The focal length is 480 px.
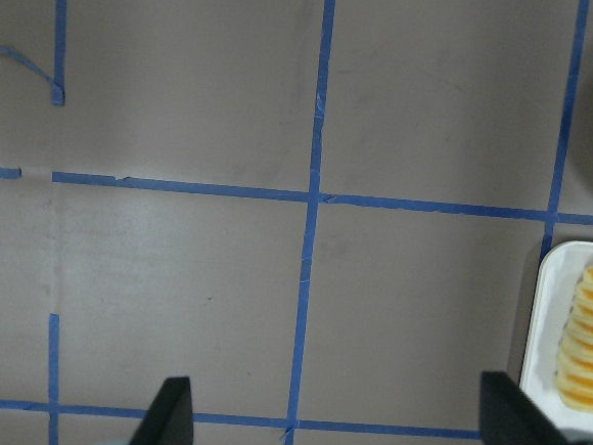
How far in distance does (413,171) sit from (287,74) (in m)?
0.152

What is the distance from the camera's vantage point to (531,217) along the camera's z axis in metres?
0.472

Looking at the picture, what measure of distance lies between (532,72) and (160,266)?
40.5 cm

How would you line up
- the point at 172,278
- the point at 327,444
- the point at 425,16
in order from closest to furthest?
the point at 425,16, the point at 172,278, the point at 327,444

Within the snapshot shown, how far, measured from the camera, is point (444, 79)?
446 mm

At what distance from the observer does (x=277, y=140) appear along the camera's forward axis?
1.485ft

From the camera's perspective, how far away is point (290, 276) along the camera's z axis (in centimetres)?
47.7

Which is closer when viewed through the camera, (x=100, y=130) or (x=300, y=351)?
(x=100, y=130)

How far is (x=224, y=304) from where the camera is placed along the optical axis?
480 millimetres

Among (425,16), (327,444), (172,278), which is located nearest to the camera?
(425,16)

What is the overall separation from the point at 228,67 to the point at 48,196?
0.698 feet

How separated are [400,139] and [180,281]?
10.10 inches

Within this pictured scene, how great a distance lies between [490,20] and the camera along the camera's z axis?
438 millimetres

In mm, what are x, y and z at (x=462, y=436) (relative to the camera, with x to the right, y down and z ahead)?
(178, 229, 512)

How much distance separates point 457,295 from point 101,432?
15.56 inches

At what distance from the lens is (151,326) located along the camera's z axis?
482mm

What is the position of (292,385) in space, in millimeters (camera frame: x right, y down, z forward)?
(-4, 169, 497)

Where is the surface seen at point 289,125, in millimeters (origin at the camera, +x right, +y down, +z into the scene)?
(-6, -92, 450)

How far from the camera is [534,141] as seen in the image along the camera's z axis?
18.06 inches

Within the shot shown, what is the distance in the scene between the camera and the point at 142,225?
18.25 inches

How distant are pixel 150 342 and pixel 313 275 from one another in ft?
0.585

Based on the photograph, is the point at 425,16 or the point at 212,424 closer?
the point at 425,16

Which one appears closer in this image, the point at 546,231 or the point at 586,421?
the point at 546,231
